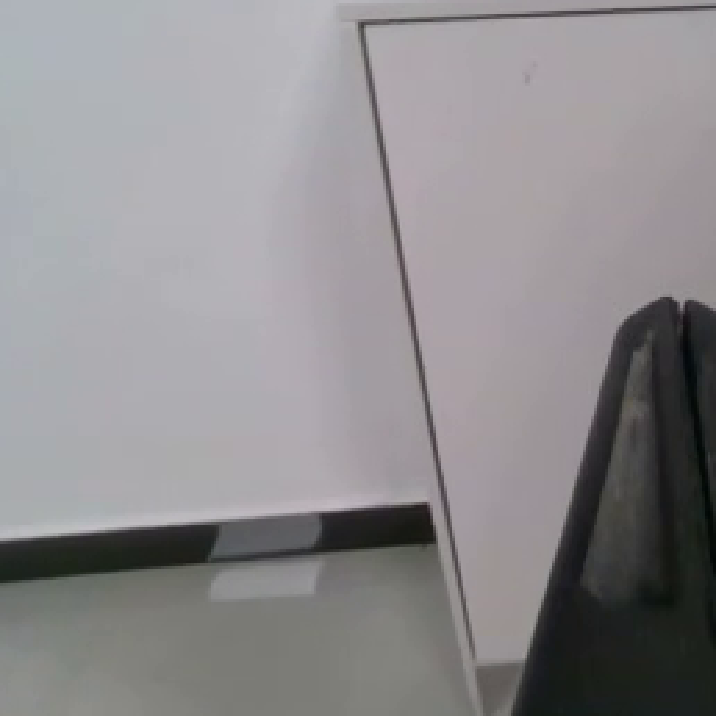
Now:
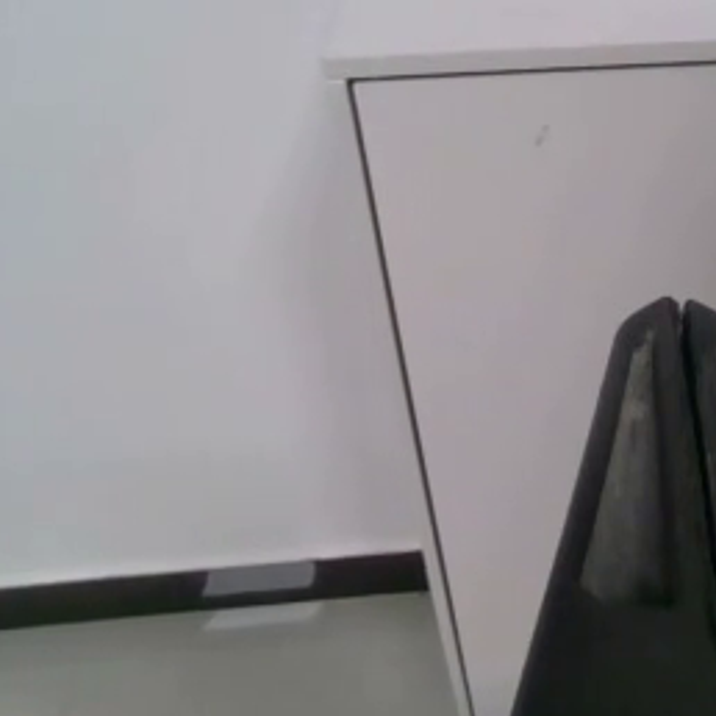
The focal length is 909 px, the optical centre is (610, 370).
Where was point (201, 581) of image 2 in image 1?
[213, 533]
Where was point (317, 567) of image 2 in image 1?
[324, 520]
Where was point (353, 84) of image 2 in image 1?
[365, 27]
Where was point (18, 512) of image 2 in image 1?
[42, 464]
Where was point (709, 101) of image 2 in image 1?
[679, 44]
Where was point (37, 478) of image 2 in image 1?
[61, 431]
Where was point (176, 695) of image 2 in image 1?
[191, 639]
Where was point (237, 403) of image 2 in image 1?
[250, 357]
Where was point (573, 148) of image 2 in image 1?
[559, 87]
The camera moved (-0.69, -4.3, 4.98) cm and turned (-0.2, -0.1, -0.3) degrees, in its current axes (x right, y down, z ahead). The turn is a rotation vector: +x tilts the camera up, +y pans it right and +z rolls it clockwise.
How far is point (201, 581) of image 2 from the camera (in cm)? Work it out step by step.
Same point in image 1: (213, 533)
Lens distortion: small
Corrected for the turn = (213, 533) rotated by (0.2, 0.1, 0.3) degrees = (214, 528)
Disparity in y = 528 − 581 = -53 px
Pixels from centre = 528 − 370 = 158 px
Depth = (focal length × move down − pixels from centre × move ahead) ÷ disparity = (909 × (-4.3) − 158 × 4.98) ÷ (-53) = (-3908.7 − 786.84) ÷ (-53) = -4695.54 ÷ (-53) = 88.6 cm
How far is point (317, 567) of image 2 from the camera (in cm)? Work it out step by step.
Same point in image 1: (324, 520)
Lens distortion: small
Corrected for the turn = (324, 520) rotated by (0.2, 0.1, 0.3) degrees = (325, 515)
Disparity in y = 515 − 567 = -52 px
Pixels from centre = 515 − 370 = 145 px
Depth = (focal length × move down − pixels from centre × move ahead) ÷ disparity = (909 × (-4.3) − 145 × 4.98) ÷ (-52) = (-3908.7 − 722.1) ÷ (-52) = -4630.8 ÷ (-52) = 89.1 cm
